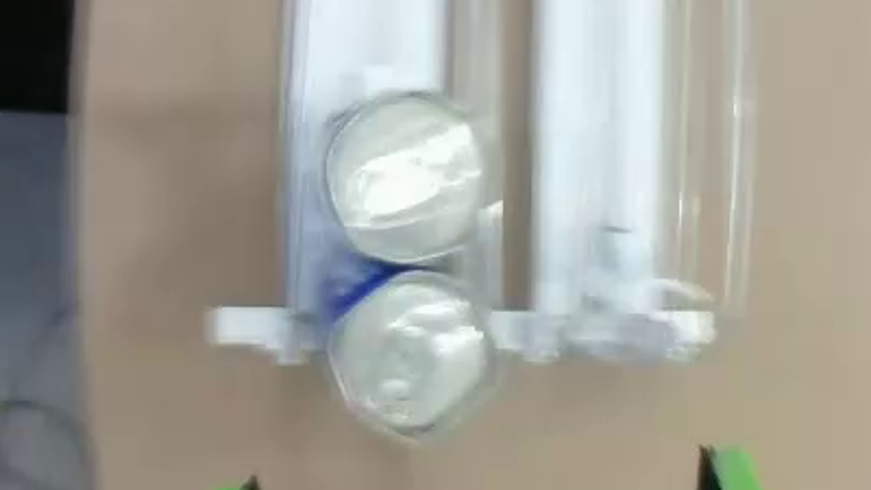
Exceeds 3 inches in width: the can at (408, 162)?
No.
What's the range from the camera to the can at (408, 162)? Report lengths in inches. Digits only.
9.0
